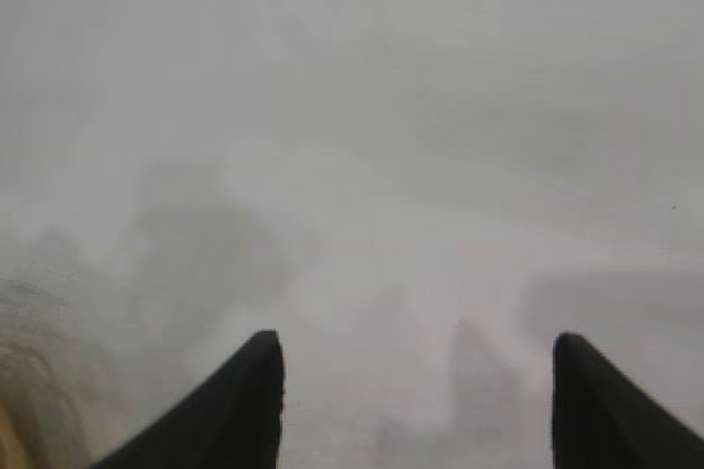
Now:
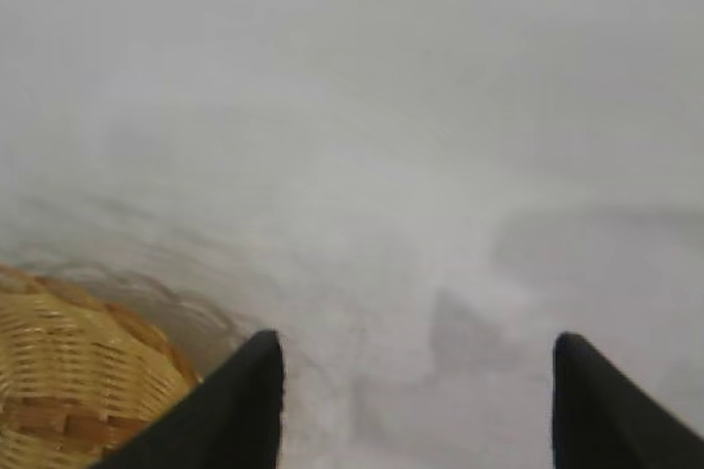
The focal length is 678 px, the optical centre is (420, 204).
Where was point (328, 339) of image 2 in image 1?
[338, 458]
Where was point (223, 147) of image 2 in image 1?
[228, 274]
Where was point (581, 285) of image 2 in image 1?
hidden
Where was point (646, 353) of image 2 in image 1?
hidden
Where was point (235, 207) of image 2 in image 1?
[242, 331]
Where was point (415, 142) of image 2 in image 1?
[409, 254]
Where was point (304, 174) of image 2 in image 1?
[306, 293]
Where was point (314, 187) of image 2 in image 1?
[316, 305]
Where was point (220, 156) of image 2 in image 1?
[226, 283]
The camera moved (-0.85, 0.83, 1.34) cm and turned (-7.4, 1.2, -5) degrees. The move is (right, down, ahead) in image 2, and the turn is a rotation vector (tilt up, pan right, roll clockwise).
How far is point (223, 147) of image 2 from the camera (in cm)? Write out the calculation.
In image 1: (228, 274)
Lens distortion: small
With the camera's turn undone = (228, 274) rotated by (7.4, -1.2, 5) degrees = (212, 169)
Parallax in y = 169 - 147 = 22 px
Pixels from centre = 169 - 204 = -35 px
Depth = (focal length × move down - pixels from centre × move ahead) / parallax = (678 × 0.83 - (-35) × 1.34) / 22 = (562.74 - (-46.9)) / 22 = 609.64 / 22 = 27.7 cm
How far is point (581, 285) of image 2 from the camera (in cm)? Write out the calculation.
In image 1: hidden, so can't triangulate
Depth ≈ 23.1 cm
